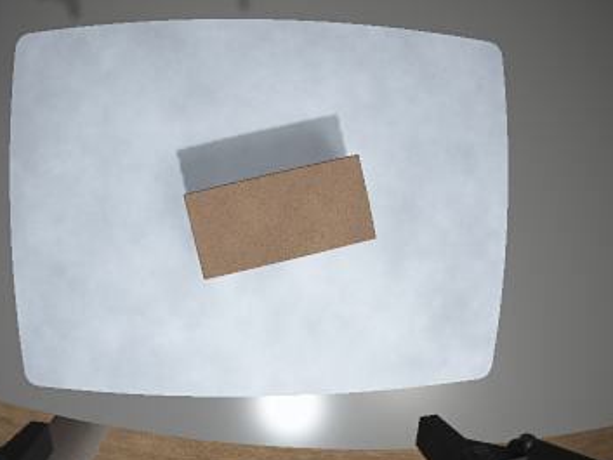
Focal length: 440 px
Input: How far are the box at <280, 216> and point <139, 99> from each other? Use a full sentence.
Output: A string stretched from the box at <280, 216> to point <139, 99> would measure 15.6 centimetres.
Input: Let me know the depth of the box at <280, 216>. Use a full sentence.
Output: The box at <280, 216> sits 31.8 centimetres from the camera.
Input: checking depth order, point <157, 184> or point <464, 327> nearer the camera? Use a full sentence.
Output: From the camera's viewpoint, the closer of point <157, 184> and point <464, 327> is point <157, 184>.
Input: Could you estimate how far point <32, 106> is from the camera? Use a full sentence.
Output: The image puts point <32, 106> at a depth of 32.1 centimetres.
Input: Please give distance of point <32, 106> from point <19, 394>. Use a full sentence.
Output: The direct distance between point <32, 106> and point <19, 394> works out to 27.8 centimetres.
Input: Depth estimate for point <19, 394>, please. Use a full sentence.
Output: From the viewpoint of this photo, point <19, 394> is 34.2 centimetres away.
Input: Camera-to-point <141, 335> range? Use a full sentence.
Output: Looking through the camera, point <141, 335> is about 35.7 centimetres away.
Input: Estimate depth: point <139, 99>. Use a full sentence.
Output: Measured from the camera, point <139, 99> is 33.8 centimetres away.
